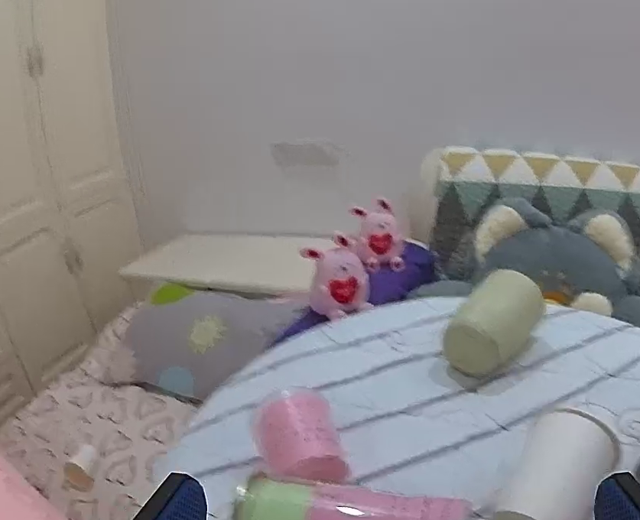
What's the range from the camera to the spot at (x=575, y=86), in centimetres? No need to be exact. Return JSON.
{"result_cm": 106}
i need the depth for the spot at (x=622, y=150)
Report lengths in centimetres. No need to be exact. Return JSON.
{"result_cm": 106}
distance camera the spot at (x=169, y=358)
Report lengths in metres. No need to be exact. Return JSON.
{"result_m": 1.20}
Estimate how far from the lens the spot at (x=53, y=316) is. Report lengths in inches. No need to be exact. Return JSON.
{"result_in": 68}
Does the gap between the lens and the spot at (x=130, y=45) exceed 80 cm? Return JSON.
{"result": true}
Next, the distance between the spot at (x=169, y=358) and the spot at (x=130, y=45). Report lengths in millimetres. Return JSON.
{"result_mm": 1384}
